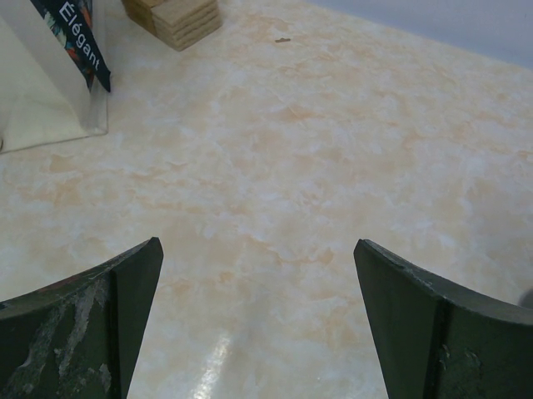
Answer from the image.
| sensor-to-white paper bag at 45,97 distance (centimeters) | 38.2 |
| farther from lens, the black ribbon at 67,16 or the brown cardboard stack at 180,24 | brown cardboard stack |
